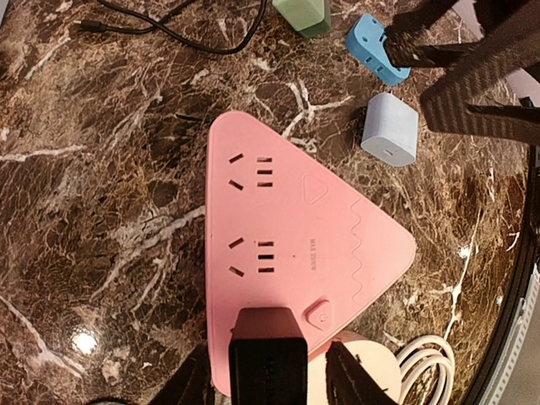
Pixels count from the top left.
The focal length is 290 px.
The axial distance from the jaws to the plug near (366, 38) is 0.189 m.
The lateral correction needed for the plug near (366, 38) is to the right.
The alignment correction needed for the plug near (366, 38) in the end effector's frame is 0.086 m right and 0.132 m up.
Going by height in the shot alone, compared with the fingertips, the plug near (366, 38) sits higher.
